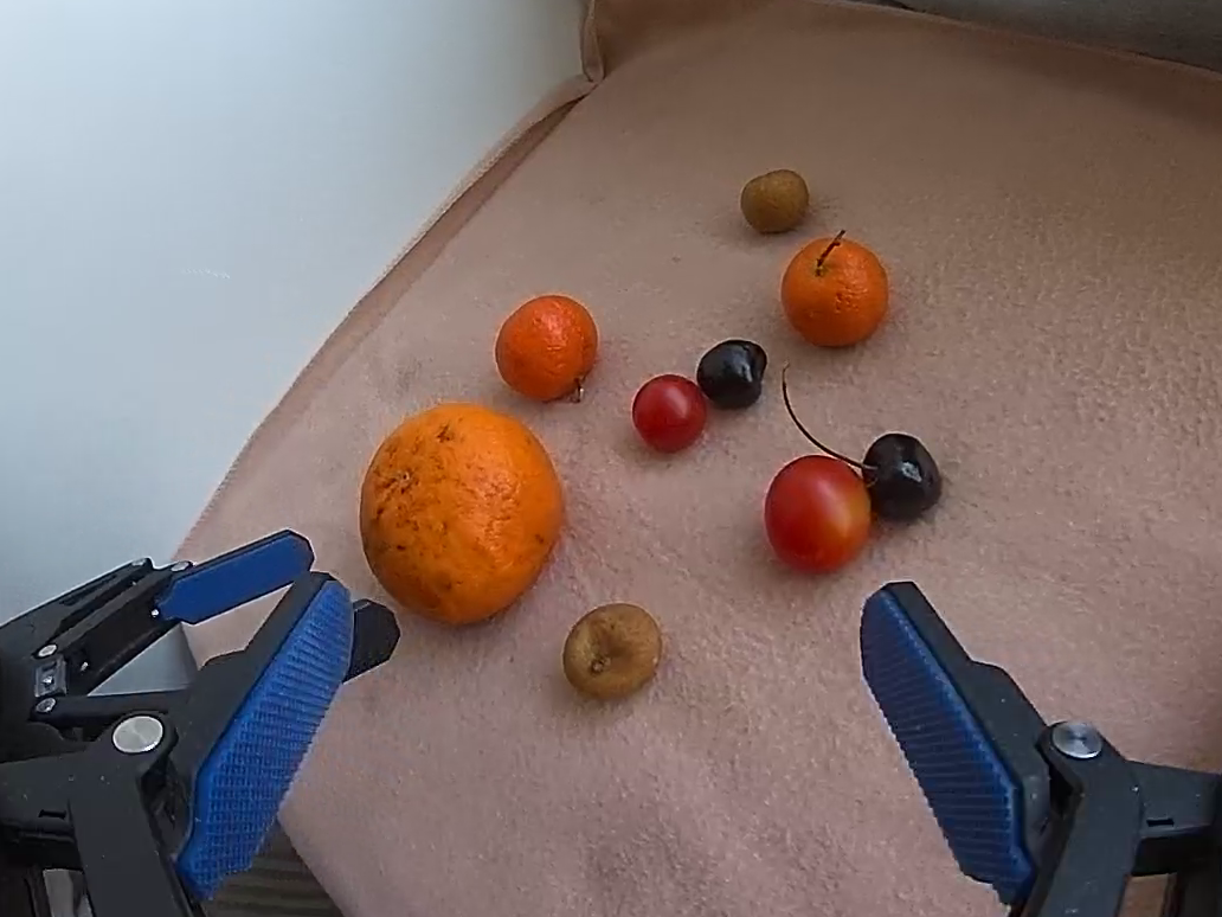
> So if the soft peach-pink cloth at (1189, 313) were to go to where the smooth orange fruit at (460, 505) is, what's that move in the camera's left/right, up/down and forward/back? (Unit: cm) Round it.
left 24 centimetres; down 6 centimetres; forward 3 centimetres
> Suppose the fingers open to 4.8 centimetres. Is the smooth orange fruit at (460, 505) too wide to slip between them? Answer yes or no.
yes
